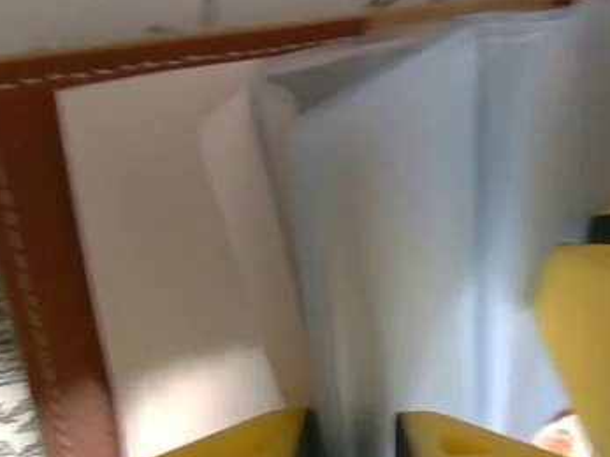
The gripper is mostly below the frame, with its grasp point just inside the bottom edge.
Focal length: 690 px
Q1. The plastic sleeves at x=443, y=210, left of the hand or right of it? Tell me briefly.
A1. Pretty sure it's right.

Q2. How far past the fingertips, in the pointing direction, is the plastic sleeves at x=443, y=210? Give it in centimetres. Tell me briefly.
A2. Something like 3.5 centimeters.

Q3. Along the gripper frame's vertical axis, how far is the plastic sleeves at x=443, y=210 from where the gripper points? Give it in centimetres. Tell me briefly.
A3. Approximately 1.7 centimeters up.

